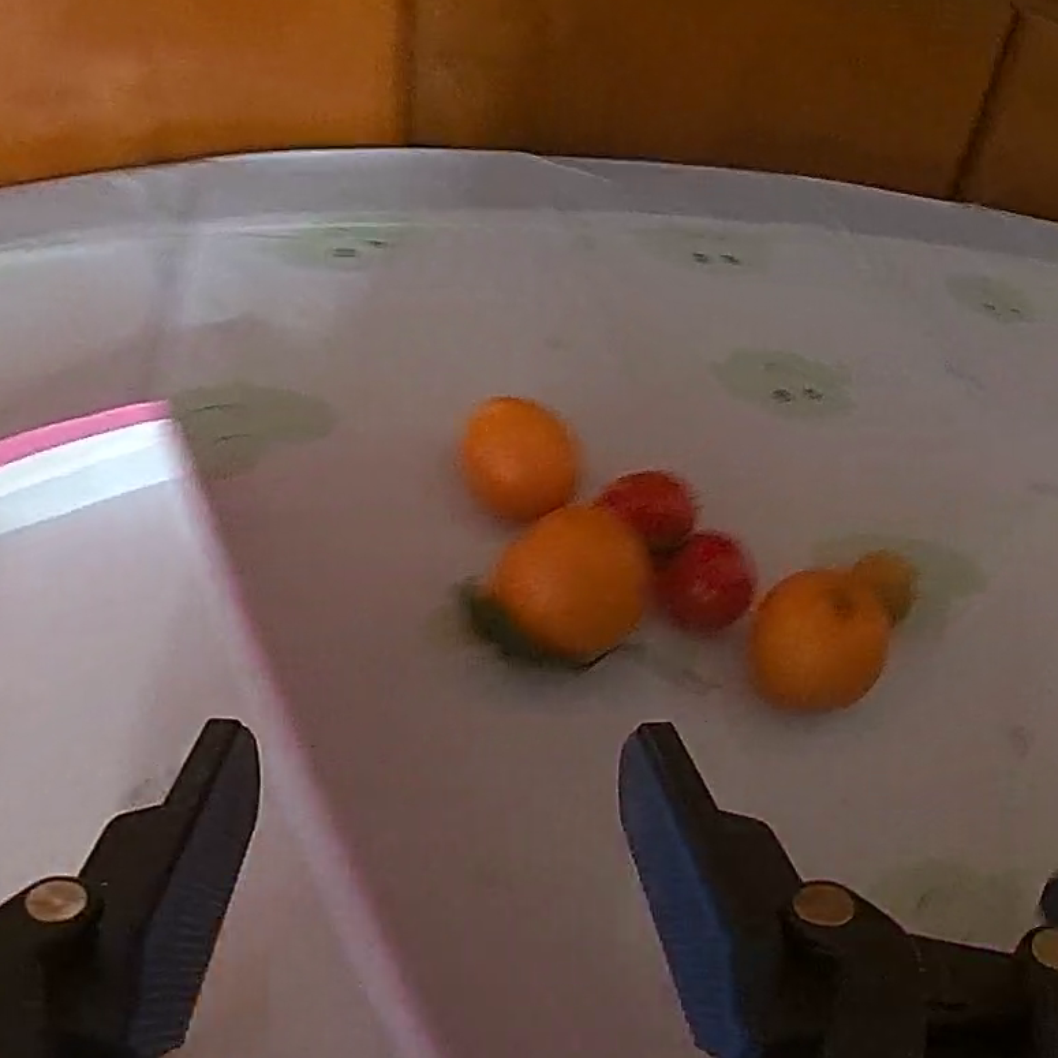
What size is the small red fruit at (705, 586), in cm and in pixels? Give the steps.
Physical size: about 2.9 cm
Opposite edges: (676, 622), (740, 546)
Size in the image = sqrt((740 - 676)^2 + (622 - 546)^2) = 99 px
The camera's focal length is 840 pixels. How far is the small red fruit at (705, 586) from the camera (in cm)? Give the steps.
Distance from the camera = focal length * physical size / size in the image = 840 * 2.9 / 99 = 24.6 cm
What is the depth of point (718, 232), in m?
0.390
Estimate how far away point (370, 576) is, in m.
0.241
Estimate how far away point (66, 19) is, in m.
0.349
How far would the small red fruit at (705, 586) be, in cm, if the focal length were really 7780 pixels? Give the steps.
Distance from the camera = focal length * physical size / size in the image = 7780 * 2.9 / 99 = 227.9 cm
